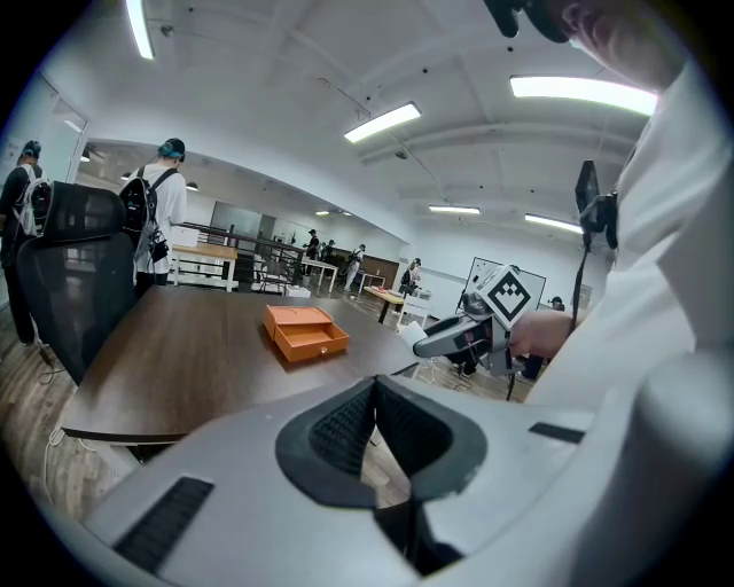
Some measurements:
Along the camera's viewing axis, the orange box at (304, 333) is sixty-six centimetres out.
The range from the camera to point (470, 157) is two hundred thirty-six centimetres.
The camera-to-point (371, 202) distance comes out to four hundred thirty-one centimetres.
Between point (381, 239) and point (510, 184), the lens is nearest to point (510, 184).
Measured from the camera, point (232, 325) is fifty-four centimetres away.
